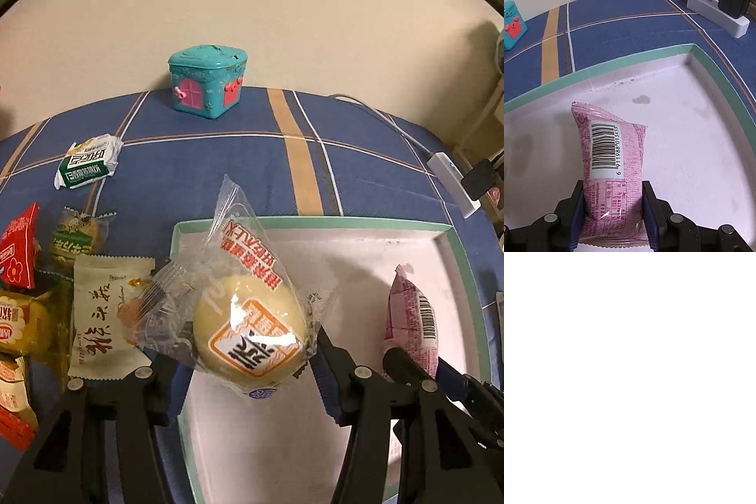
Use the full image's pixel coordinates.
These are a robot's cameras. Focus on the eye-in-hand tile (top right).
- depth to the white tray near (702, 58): 17.0cm
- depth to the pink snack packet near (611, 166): 10.0cm
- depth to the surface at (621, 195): 9.4cm
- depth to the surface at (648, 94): 17.9cm
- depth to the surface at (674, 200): 13.3cm
